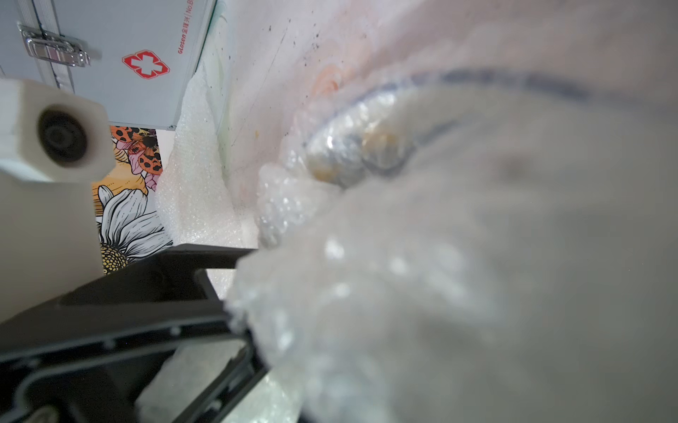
[request] Is the surface at <317, 361> nearer than 20cm to the camera or not?
[reply] Yes
[request] Can you tell me which is farther away, the surface at <244, 148> or the surface at <109, 215>?
[reply] The surface at <109, 215>
[request] How far off is the surface at <317, 361> from the surface at <151, 159>? (in centimetres)
[reply] Approximately 65cm
[request] Which is farther out, the surface at <338, 36> or the surface at <151, 159>?
[reply] The surface at <151, 159>
[request] Compare the depth of the surface at <120, 153> and the surface at <313, 57>. Which is farther?
[reply] The surface at <120, 153>
